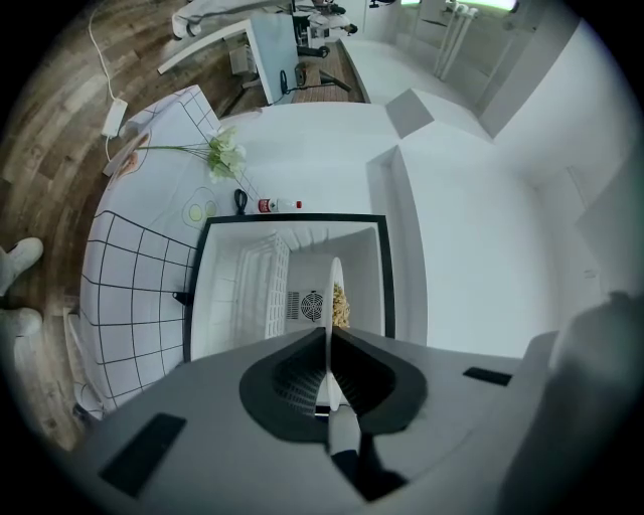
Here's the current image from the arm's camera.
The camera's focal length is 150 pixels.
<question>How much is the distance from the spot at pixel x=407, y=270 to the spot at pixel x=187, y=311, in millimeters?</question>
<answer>roughly 792 mm</answer>
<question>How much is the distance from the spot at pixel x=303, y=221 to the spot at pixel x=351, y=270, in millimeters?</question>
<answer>roughly 239 mm</answer>
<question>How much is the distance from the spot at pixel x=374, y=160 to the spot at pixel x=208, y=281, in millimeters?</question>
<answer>roughly 956 mm</answer>
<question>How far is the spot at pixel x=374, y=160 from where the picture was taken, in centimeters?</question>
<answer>The depth is 77 cm.</answer>
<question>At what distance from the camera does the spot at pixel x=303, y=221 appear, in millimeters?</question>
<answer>Approximately 330 mm.</answer>
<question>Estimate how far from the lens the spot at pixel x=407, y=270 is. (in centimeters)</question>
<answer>It's 64 cm away.</answer>
